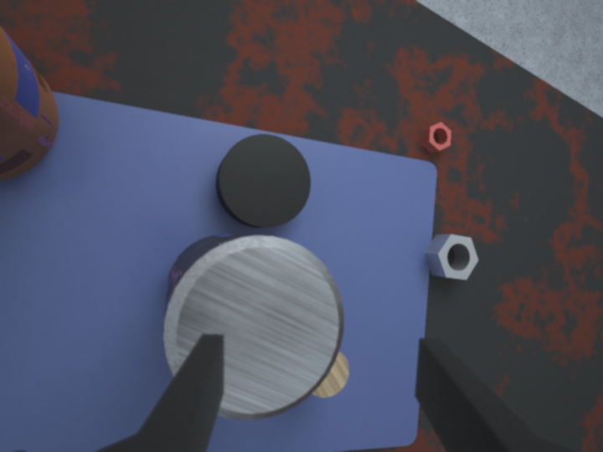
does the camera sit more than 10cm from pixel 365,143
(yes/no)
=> yes
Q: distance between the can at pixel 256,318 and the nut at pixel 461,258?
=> around 21.8cm
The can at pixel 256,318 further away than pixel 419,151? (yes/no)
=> no
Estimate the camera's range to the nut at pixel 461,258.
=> around 30.4cm
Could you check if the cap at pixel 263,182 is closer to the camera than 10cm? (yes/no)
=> no
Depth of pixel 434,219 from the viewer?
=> around 30.7cm
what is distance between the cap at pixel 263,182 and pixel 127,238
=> around 8.9cm
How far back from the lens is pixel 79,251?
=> around 22.8cm
